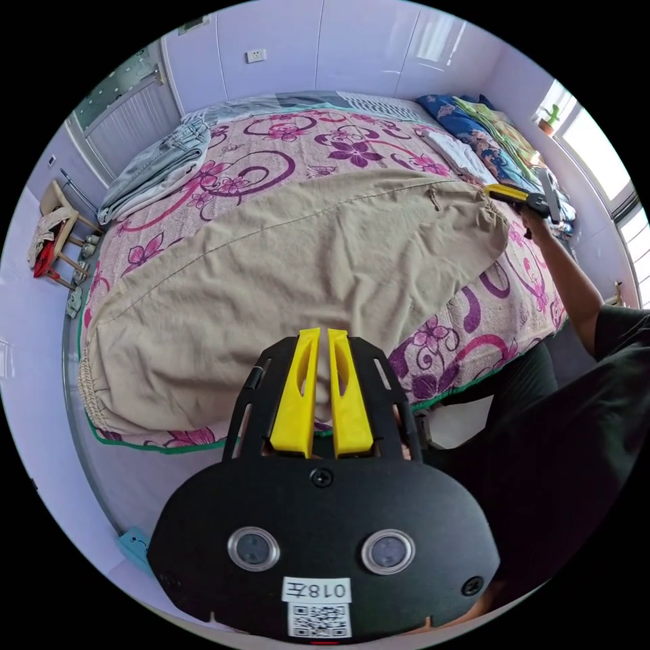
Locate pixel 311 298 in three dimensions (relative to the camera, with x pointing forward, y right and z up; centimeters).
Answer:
(29.1, -2.4, 4.9)

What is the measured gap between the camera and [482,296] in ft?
1.127

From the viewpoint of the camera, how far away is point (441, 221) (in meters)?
0.365

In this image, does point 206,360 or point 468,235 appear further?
point 468,235

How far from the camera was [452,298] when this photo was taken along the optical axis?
331 millimetres

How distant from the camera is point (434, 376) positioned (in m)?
0.317

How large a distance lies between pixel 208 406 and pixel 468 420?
4.271 feet

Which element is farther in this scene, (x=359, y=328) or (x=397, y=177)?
(x=397, y=177)

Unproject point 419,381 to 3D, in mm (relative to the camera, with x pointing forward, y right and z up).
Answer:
(313, 166, -92)

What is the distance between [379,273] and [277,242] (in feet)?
0.609

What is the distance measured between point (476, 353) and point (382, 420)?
0.398m

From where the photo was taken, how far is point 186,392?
231 millimetres

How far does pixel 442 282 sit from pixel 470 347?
14.7 centimetres

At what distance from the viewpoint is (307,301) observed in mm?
289

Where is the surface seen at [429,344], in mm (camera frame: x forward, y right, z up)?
(318, 187, -26)

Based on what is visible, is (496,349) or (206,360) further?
(496,349)

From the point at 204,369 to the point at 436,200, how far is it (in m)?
0.625

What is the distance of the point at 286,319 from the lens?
0.280m

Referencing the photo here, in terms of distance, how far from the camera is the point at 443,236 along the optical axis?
35.6cm

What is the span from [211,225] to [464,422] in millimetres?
1414

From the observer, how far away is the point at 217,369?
243 mm
